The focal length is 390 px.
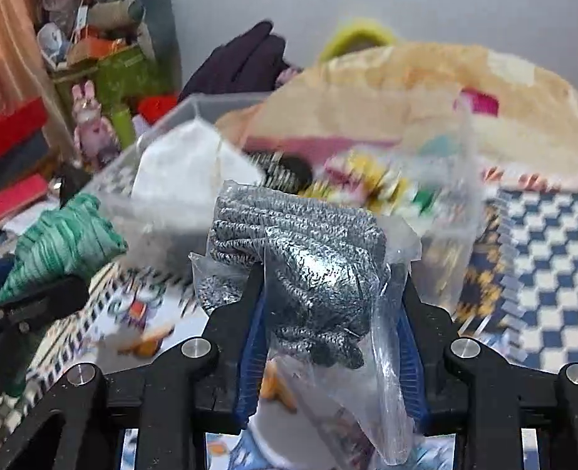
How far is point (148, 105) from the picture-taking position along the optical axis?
118.1cm

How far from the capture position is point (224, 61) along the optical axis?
3.111 ft

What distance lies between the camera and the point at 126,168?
0.922ft

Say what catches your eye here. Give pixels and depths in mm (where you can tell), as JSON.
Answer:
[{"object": "clear plastic bag", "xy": [312, 262]}, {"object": "folded peach blanket", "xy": [431, 93]}, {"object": "clear plastic bin", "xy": [156, 168]}, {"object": "patterned quilt", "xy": [557, 255], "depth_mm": 223}]

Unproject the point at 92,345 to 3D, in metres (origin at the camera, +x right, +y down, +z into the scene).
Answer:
(-0.140, 0.082, 0.244)

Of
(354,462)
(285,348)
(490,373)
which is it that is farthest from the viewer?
(354,462)

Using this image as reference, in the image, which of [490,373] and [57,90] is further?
[57,90]

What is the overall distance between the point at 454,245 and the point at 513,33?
1534 mm

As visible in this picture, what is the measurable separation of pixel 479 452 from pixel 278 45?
3.550 feet

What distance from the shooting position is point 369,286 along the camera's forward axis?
109 mm

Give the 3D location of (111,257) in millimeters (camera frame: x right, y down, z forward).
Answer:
(-84, 12, 169)

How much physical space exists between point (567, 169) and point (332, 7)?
1260 millimetres

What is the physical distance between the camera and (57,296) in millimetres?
153

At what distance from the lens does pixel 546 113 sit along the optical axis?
0.618 m

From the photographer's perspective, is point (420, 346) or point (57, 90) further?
point (57, 90)

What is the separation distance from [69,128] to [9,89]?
1.267ft

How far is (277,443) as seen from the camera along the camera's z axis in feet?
0.582

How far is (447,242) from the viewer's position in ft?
0.564
